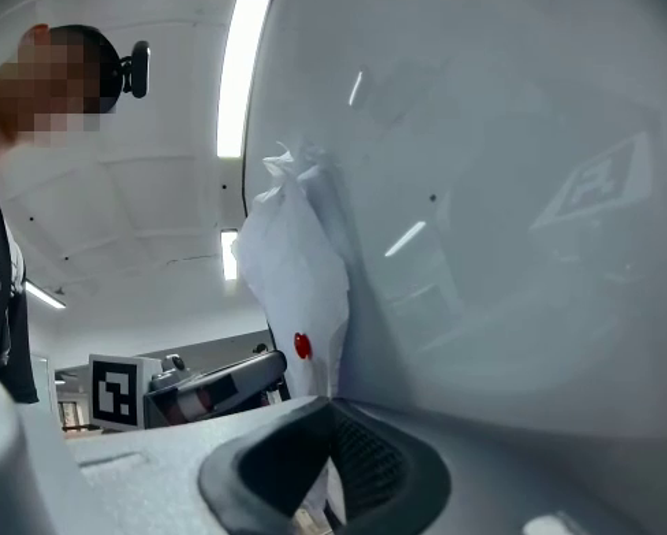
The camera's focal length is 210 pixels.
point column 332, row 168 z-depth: 4.5 in.
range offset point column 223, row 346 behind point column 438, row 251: 159.9 in.
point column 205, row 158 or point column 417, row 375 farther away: Point column 205, row 158.
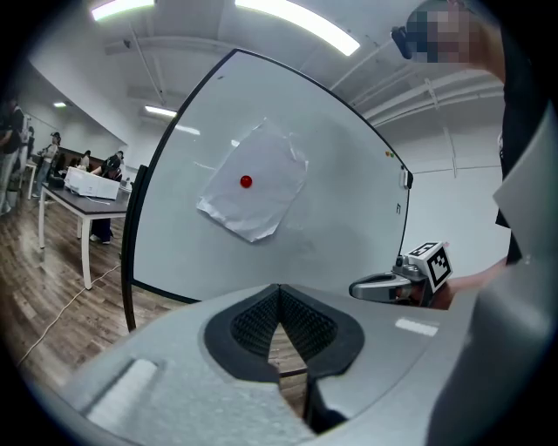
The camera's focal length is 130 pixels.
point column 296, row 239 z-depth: 15.4 in.
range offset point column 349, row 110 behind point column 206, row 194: 5.8 in.
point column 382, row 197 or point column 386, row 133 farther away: Point column 386, row 133.
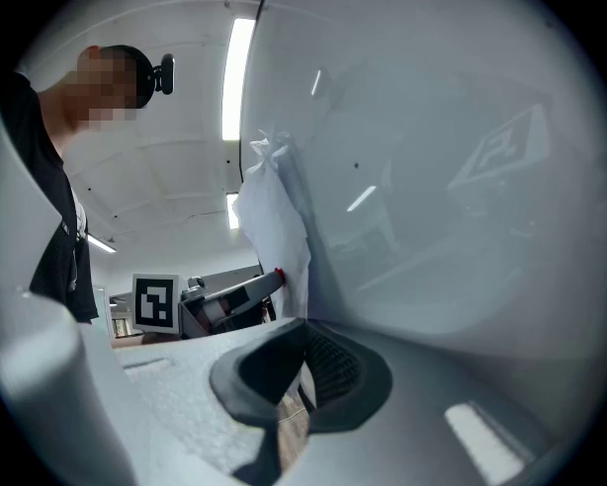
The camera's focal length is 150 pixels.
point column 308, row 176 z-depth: 3.8 in.
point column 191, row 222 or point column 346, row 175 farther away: Point column 191, row 222.
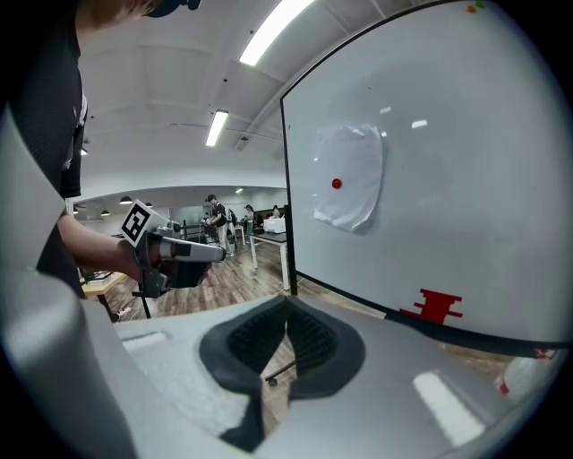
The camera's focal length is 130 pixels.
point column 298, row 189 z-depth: 21.9 in.
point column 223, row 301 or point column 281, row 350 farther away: Point column 223, row 301.
